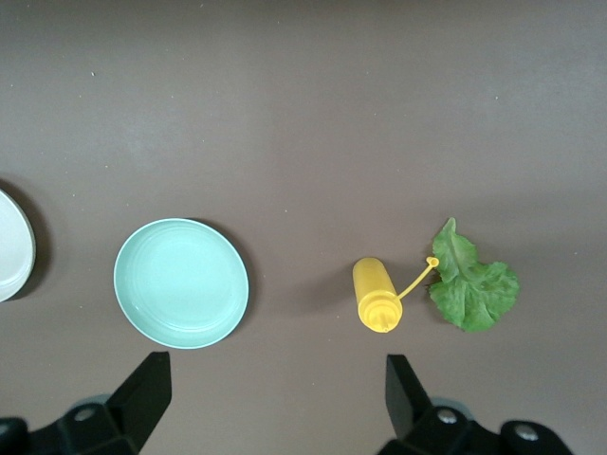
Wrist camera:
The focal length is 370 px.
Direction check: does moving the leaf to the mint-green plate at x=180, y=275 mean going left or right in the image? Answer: Left.
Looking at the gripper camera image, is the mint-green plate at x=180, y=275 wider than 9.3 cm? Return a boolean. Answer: True
